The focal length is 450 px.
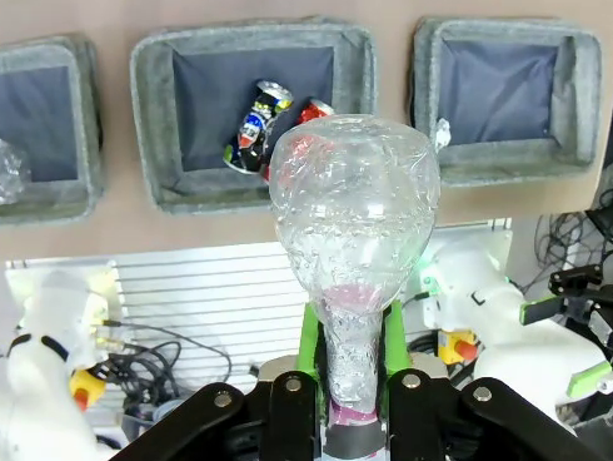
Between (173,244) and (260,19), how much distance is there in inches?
13.52

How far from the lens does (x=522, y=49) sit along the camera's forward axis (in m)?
0.587

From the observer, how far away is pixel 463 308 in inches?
31.98

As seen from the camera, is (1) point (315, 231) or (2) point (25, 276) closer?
(1) point (315, 231)

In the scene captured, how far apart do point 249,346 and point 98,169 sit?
0.548 m

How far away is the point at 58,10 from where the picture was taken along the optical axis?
18.73 inches

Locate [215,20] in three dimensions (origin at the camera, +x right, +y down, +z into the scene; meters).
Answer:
(-0.116, -0.262, 0.521)

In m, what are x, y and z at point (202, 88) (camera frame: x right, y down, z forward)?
(-0.136, -0.181, 0.553)

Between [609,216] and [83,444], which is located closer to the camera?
[83,444]

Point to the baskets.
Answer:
[248, 33]

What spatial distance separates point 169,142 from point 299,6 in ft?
0.803

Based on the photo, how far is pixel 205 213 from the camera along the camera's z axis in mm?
557

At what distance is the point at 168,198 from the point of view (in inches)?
22.73

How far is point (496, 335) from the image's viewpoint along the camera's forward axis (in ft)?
2.340

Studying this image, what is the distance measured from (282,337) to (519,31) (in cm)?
73.8

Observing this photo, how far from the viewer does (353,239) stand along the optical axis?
11.5 cm

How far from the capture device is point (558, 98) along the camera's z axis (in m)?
0.619

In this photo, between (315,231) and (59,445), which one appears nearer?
(315,231)
